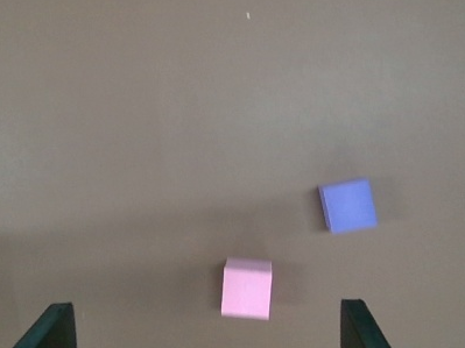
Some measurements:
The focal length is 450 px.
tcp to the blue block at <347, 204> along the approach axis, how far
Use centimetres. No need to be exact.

41

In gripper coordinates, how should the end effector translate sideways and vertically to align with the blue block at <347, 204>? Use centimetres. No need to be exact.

16 to the right; 6 down

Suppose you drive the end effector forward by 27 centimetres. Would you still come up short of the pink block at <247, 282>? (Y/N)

Y

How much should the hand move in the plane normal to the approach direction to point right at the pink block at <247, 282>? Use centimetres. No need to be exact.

3 to the right; 17 down

